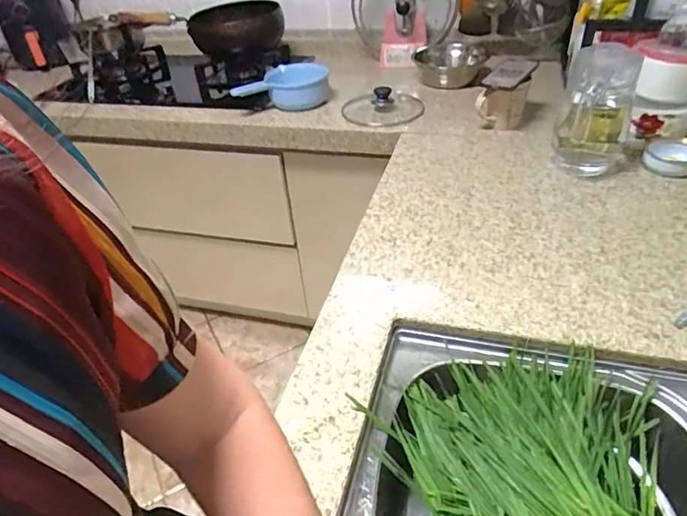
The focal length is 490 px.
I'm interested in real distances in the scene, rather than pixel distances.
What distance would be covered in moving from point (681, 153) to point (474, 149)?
37.9cm

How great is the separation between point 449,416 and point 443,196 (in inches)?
17.19

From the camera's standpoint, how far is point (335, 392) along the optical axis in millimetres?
587

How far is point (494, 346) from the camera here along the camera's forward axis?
0.652m

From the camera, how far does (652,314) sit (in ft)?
2.129

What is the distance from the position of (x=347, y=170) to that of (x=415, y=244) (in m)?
0.660

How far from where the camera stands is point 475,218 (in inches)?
33.18

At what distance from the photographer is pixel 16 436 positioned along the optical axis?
0.568 feet

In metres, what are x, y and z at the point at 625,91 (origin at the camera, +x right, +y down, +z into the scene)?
(0.499, -0.294, 0.879)

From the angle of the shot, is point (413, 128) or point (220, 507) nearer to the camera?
point (220, 507)

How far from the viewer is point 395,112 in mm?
1195

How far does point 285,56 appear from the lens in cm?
154.7

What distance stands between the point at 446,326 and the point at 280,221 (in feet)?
2.923

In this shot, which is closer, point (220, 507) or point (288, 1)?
point (220, 507)

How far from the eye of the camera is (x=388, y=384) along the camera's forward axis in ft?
2.088

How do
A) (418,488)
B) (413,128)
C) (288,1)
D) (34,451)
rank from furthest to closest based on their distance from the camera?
(288,1), (413,128), (418,488), (34,451)

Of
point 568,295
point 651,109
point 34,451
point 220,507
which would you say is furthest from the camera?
point 651,109

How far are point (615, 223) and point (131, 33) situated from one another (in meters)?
1.541

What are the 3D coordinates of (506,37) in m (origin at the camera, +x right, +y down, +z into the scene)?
(0.466, -0.632, 1.417)

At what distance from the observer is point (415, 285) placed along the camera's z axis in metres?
0.731

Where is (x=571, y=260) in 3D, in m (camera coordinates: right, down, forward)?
(0.345, 0.004, 0.751)

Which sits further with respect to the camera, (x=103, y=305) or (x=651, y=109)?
(x=651, y=109)

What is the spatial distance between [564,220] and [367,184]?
26.50 inches
